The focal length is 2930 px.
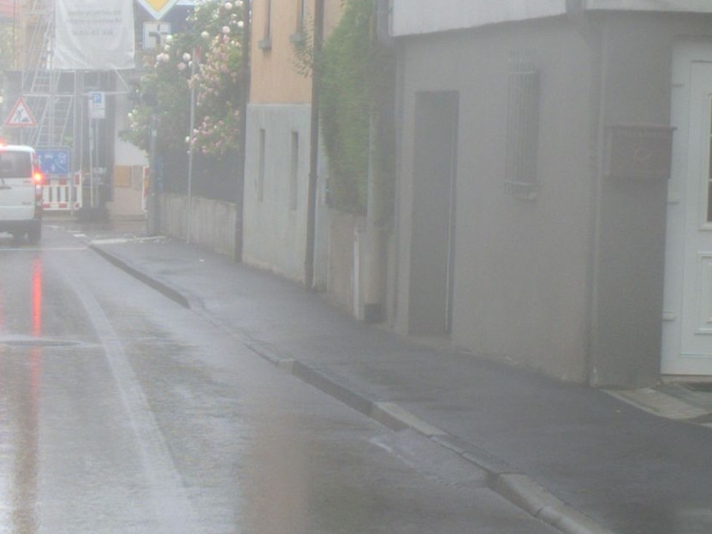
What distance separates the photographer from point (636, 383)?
18185mm

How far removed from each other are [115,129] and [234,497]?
2329 centimetres

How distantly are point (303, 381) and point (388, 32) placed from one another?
24.1 ft

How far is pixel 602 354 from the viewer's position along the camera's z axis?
18.6 meters

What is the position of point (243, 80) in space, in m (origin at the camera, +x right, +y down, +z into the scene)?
(-1.63, -2.71, 42.63)

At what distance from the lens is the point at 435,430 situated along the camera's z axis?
1605 centimetres

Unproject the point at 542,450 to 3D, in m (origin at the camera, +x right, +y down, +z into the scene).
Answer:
(0.92, 0.90, 14.61)

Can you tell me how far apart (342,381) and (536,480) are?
6427mm

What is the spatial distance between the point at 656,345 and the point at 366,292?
37.8 feet

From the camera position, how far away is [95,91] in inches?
2810

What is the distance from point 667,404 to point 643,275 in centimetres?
79

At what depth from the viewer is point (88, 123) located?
7071 centimetres

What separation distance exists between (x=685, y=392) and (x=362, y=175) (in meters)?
11.7

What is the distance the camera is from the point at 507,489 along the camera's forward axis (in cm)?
1378

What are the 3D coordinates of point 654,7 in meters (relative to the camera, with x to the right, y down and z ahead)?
(1.81, -1.57, 18.00)

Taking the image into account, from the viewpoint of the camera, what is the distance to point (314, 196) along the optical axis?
3454cm

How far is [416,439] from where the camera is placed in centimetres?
1595

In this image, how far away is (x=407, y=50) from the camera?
26111mm
